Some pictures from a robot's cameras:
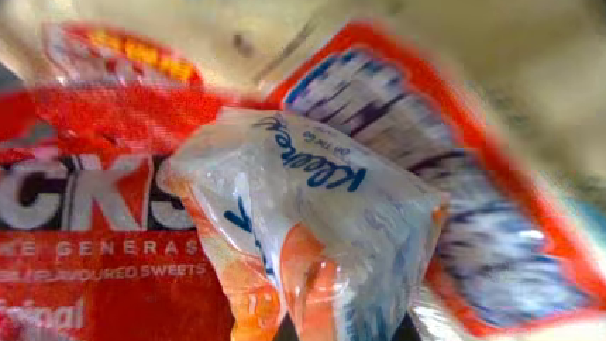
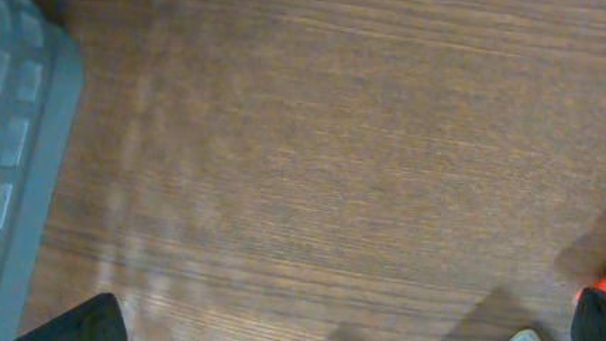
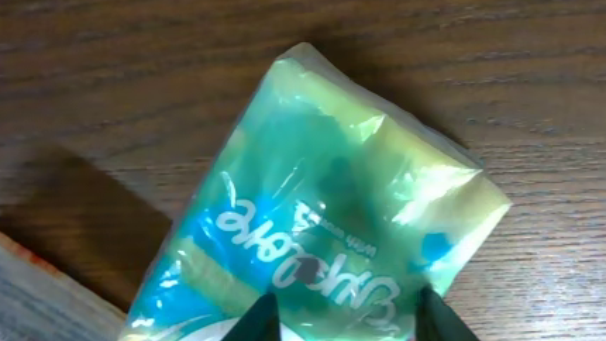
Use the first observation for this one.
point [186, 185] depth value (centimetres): 10.5
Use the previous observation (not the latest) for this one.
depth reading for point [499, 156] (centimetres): 24.2
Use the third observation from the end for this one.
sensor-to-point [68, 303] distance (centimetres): 11.8
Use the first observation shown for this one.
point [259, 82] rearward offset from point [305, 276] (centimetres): 2.4
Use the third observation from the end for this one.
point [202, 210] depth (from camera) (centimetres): 10.5
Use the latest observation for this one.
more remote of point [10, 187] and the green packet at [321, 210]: point [10, 187]
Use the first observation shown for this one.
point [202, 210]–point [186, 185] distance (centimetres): 0.7
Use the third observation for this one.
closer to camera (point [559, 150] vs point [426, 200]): point [426, 200]
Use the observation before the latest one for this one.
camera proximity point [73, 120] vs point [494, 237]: point [494, 237]
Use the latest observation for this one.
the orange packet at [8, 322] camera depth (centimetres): 9.9
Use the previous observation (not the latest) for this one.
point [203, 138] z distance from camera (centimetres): 28.9
